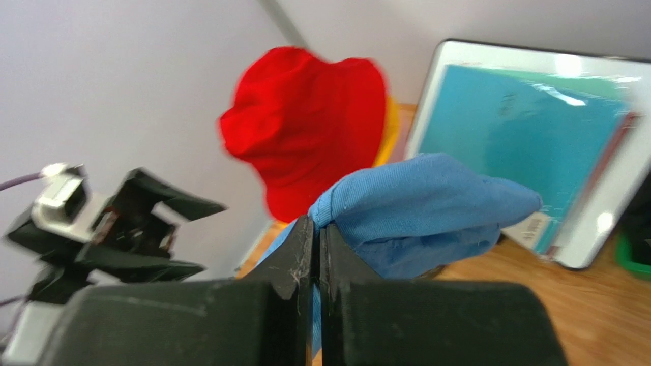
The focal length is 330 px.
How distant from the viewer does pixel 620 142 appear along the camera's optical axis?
1.420ft

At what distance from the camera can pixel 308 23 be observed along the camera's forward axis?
924 mm

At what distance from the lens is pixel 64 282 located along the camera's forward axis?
0.411m

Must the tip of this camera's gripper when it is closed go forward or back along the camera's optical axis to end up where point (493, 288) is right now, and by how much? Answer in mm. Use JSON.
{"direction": "back", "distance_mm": 116}

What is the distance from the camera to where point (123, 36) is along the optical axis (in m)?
0.718

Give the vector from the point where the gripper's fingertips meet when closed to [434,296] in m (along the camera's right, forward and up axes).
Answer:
(0.012, -0.117, 0.006)

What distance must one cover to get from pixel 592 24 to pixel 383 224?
0.602 meters

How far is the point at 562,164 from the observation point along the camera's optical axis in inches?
18.54

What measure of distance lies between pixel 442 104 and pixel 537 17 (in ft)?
0.671

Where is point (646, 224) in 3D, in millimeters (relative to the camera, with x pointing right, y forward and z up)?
(411, 411, -55)

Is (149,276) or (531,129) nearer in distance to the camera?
(149,276)

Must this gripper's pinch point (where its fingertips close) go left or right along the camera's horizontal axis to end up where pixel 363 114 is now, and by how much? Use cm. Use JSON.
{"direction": "right", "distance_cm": 4.7}

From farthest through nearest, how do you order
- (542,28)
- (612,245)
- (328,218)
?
(542,28) → (612,245) → (328,218)

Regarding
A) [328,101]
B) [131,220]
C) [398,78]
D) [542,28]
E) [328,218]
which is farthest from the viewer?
[398,78]

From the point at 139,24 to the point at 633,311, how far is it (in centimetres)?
103.0

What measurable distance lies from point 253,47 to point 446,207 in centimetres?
90.0

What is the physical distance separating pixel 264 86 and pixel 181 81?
0.583m

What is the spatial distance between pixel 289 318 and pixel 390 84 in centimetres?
95.6

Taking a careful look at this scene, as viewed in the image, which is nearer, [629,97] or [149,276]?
[149,276]

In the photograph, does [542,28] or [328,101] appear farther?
[542,28]

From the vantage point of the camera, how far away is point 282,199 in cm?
40.6

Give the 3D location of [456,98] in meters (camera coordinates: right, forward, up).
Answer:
(0.261, 0.627, 0.159)

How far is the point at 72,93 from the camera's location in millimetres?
684

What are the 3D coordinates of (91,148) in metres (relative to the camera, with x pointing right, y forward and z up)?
(-0.513, 0.727, 0.074)

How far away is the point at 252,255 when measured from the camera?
970 mm

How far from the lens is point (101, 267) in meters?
0.344

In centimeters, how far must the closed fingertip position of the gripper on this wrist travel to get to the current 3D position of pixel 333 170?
21.5
